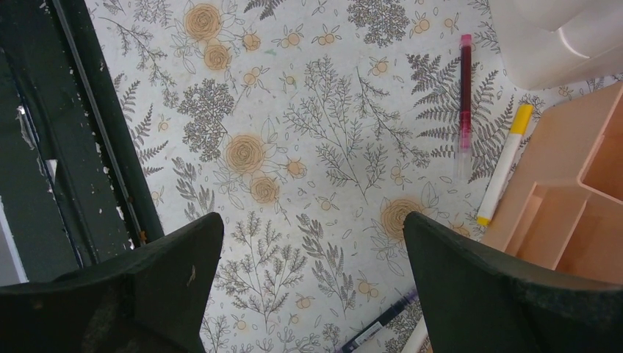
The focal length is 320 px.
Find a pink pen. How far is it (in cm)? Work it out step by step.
Pixel: (463, 151)
Edges: (463, 34), (463, 179)
Span in the image = 179 - 34 = 145 px
Physical span ≈ 14.2 cm
Distance from the camera = focal length × physical span / span in the image = 320 × 14.2 / 145 = 31.3 cm
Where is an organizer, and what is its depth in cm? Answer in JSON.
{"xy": [557, 222], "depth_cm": 25.8}
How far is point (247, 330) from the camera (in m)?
0.319
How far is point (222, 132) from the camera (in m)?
0.327
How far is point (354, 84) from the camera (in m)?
0.320
